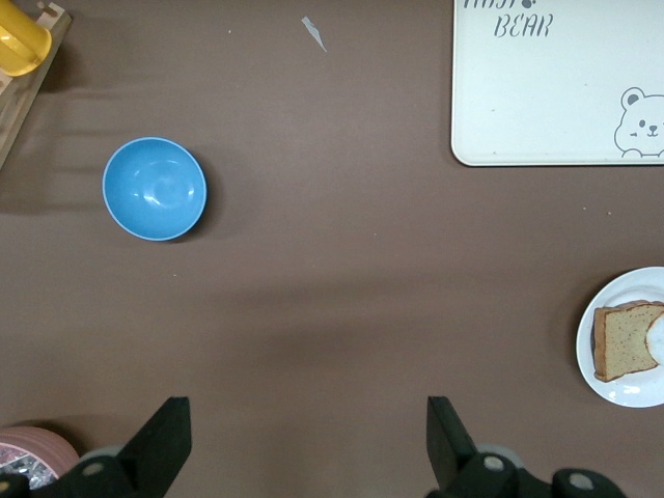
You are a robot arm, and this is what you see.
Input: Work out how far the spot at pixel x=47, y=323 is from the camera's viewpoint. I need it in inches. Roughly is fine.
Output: 23 in.
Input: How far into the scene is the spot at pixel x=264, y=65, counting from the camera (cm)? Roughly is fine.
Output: 55 cm.
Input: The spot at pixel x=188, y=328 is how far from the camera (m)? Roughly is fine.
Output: 0.60 m.
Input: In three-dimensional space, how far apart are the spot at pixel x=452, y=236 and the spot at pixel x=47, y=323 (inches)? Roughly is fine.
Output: 24 in.
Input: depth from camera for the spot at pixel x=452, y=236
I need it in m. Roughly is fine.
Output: 0.60 m.
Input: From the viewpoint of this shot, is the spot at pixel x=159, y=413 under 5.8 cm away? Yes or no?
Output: No.
